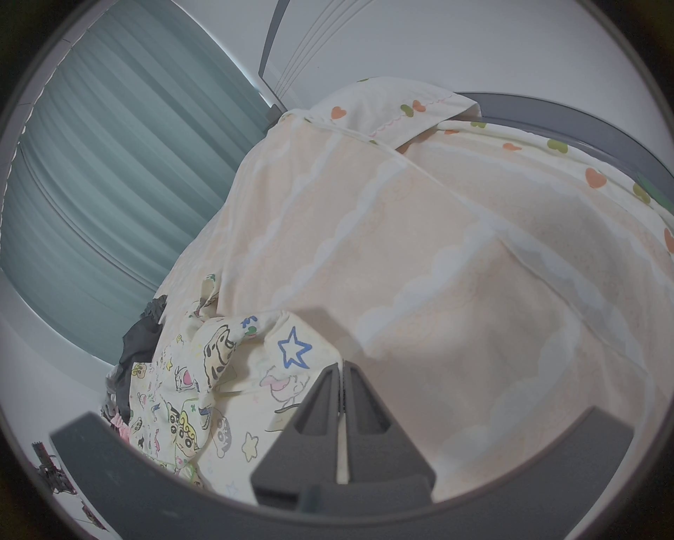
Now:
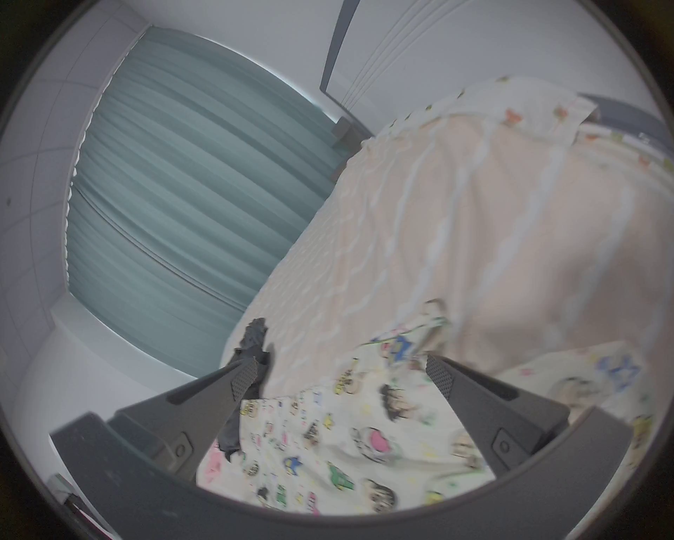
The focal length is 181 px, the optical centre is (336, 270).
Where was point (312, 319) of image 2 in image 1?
[189, 290]
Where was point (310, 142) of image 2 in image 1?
[241, 123]
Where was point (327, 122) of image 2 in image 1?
[263, 106]
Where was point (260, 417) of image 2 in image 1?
[147, 378]
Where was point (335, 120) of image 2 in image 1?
[269, 105]
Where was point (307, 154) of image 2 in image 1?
[236, 135]
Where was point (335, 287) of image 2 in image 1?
[205, 261]
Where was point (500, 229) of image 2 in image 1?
[270, 209]
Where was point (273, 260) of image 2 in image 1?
[188, 239]
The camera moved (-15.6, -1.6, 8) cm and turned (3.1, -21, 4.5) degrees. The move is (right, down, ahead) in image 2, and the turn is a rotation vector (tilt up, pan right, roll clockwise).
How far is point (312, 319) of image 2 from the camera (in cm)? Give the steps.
Same point in image 1: (189, 290)
Lens distortion: too large to triangulate
Estimated depth ≈ 41.9 cm
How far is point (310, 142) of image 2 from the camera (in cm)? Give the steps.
Same point in image 1: (241, 123)
Lens distortion: too large to triangulate
Estimated depth ≈ 116.3 cm
